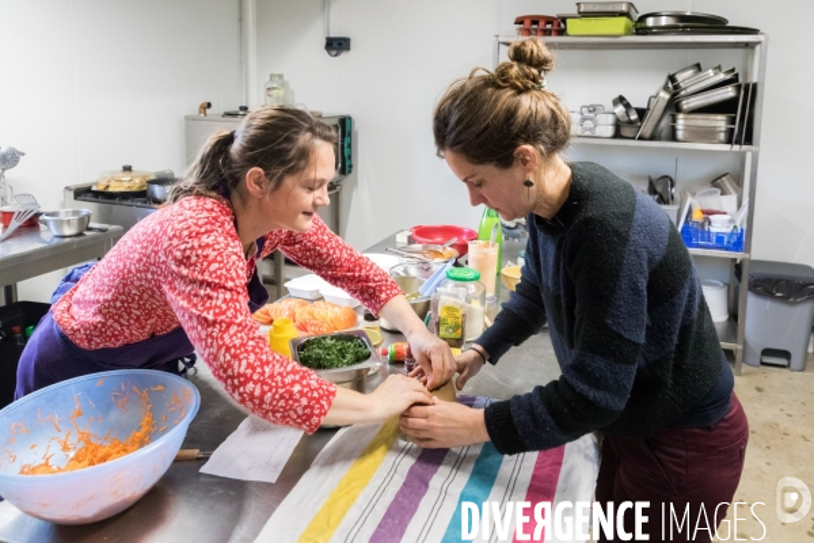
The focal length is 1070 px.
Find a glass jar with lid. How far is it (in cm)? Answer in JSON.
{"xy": [459, 307], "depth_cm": 253.0}
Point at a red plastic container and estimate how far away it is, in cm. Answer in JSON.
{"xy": [445, 236], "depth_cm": 344.8}
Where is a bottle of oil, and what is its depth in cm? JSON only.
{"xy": [487, 230], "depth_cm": 315.4}
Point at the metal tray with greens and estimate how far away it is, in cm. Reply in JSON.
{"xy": [333, 350], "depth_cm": 231.2}
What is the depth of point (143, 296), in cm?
222.6
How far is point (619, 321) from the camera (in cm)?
204.0
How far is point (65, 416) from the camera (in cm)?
219.1
